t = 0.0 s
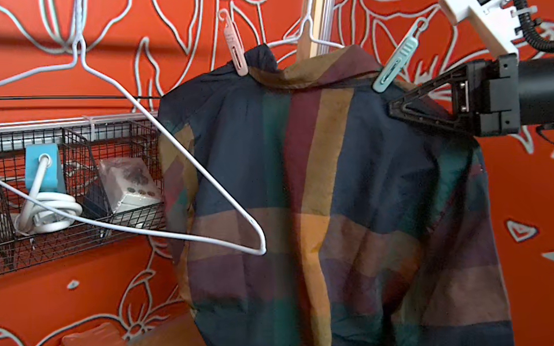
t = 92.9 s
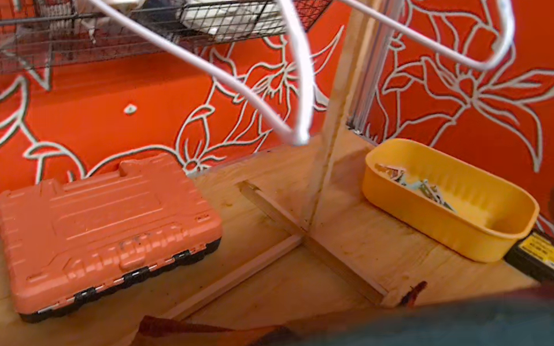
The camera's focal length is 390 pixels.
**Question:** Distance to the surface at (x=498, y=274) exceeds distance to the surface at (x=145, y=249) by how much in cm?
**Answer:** 18.8

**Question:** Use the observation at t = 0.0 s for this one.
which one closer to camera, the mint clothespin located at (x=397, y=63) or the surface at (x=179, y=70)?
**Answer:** mint clothespin located at (x=397, y=63)

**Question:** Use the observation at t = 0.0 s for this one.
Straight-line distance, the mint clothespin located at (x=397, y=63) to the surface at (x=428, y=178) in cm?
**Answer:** 12.4

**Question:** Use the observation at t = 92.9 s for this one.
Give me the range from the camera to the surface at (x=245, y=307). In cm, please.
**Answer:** 49.3

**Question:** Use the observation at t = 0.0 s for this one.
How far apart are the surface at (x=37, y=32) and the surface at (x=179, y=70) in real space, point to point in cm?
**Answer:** 24.1

